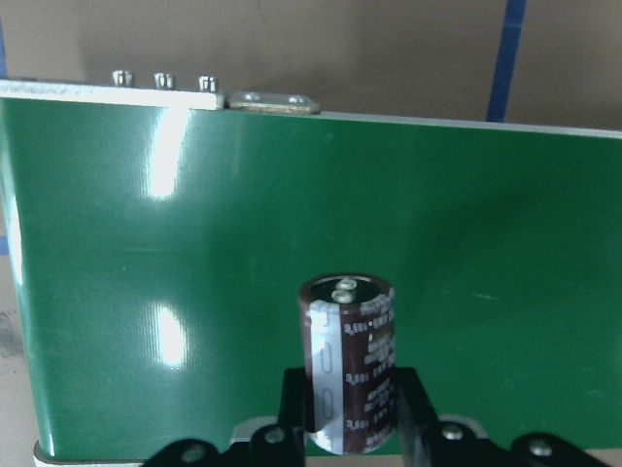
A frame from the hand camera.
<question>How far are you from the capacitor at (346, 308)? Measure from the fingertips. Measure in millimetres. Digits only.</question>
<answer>49</answer>
